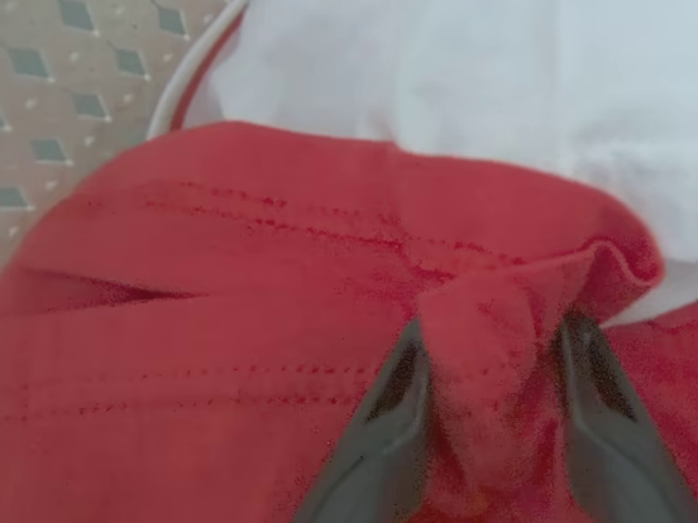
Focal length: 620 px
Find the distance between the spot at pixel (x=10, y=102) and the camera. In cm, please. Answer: roughly 14.1cm
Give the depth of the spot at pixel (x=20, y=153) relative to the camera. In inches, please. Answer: roughly 5.9in
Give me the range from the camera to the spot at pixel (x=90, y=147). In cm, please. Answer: roughly 16.0cm
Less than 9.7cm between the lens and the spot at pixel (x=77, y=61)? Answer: no
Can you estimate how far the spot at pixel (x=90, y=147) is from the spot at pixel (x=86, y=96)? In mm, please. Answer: roughly 13mm
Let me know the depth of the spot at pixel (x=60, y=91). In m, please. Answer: roughly 0.147m
